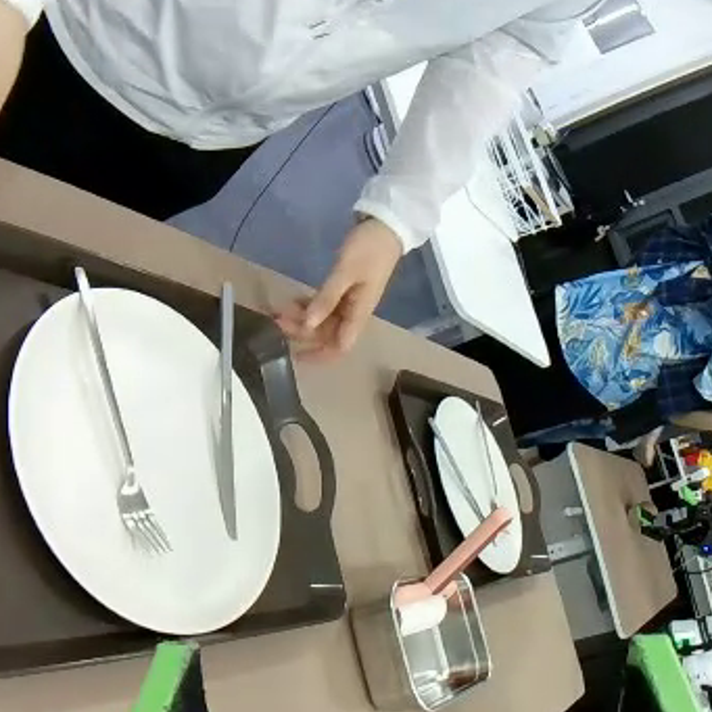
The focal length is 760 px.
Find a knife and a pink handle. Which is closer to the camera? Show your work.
Knife: at (228, 295), depth: about 63.0 cm
Pink handle: at (502, 518), depth: about 69.7 cm
Compare the depths: 63.0 < 69.7
Answer: knife
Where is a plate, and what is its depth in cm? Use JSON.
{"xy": [191, 591], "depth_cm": 50.4}
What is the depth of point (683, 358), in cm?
192.1
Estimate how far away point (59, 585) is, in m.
0.428
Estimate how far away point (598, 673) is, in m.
2.070
